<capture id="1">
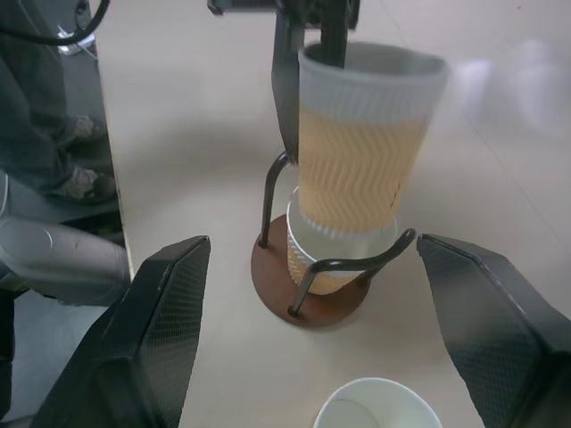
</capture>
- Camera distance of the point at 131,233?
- 314 mm
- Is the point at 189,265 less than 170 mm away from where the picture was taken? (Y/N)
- Y
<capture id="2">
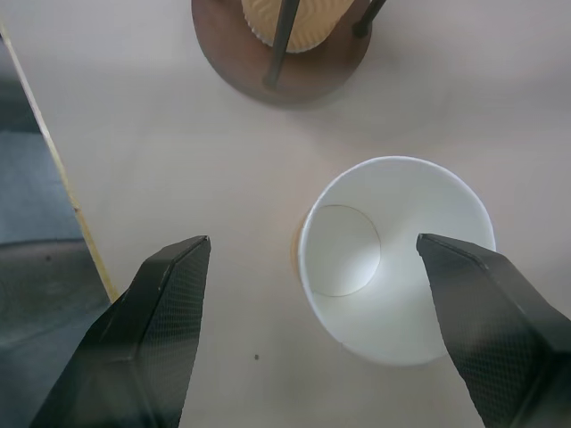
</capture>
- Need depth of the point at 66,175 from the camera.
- 189 mm
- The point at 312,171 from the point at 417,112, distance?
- 81 mm
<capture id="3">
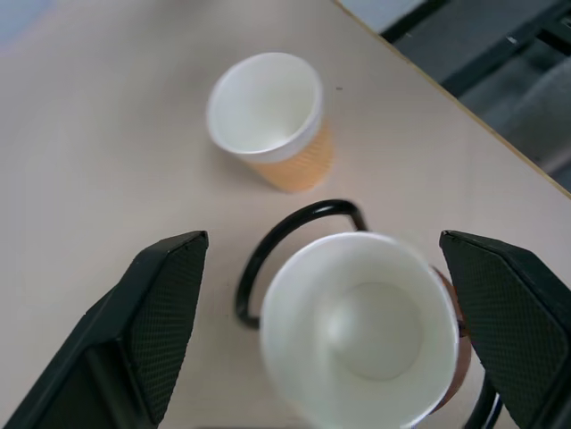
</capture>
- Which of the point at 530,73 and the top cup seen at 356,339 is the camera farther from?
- The point at 530,73
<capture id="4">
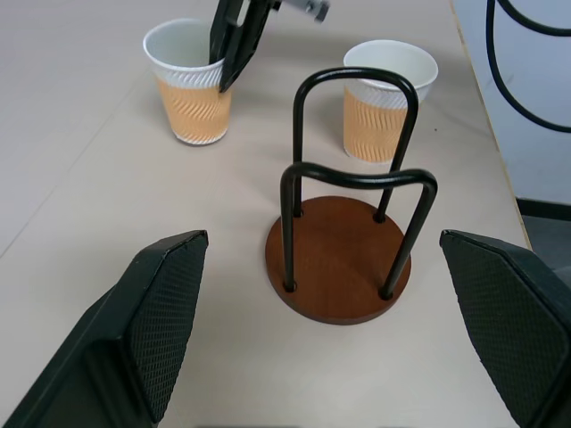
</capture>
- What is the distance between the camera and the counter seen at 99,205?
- 296 mm
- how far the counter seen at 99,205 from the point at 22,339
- 114 mm
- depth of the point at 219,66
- 277 mm
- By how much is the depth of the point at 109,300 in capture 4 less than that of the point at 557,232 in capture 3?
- 153 mm
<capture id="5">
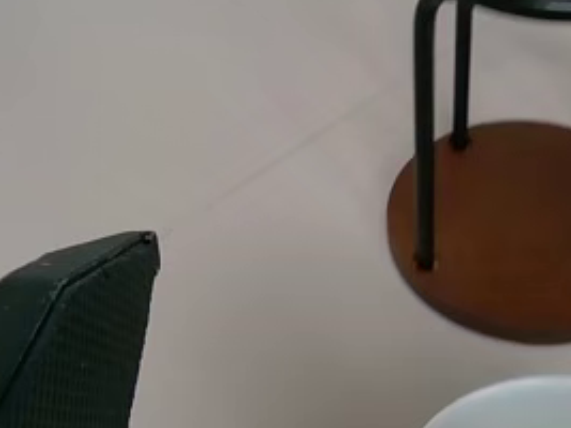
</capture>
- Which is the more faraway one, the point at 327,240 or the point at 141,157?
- The point at 141,157
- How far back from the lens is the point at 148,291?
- 103 mm
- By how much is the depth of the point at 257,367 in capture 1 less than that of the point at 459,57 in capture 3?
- 650 mm
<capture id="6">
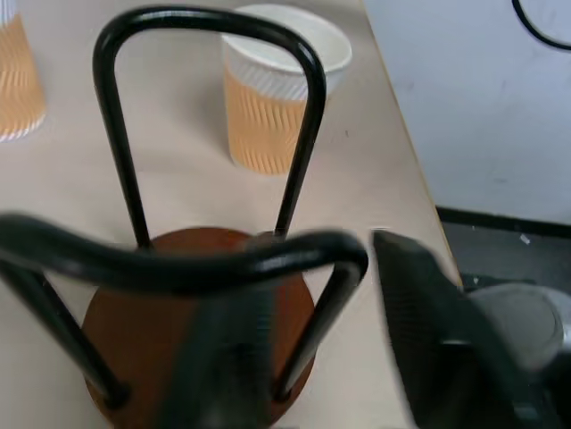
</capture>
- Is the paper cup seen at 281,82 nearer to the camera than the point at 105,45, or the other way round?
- The point at 105,45
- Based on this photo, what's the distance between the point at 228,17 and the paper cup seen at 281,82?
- 88 mm
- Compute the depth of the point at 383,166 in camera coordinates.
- 264 mm
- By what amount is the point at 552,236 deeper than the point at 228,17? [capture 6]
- 1021 mm
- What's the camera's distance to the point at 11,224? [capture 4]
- 286 mm
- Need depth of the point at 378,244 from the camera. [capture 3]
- 145 mm
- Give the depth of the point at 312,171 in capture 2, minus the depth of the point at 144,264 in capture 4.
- 135 mm
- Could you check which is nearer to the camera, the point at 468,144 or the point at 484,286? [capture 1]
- The point at 484,286
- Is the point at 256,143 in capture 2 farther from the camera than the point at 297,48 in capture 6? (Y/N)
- Y
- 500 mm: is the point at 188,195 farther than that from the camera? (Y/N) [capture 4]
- N
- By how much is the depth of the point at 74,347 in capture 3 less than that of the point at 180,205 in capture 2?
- 139 mm
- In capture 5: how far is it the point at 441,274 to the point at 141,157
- 146 mm
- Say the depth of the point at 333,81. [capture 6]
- 192 mm
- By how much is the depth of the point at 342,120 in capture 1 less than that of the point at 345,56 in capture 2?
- 65 mm
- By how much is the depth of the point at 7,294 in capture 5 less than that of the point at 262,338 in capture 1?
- 198 mm
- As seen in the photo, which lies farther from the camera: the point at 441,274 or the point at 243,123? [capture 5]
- The point at 243,123
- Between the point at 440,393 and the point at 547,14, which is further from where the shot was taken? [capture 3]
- The point at 547,14
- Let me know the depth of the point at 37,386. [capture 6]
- 141 mm
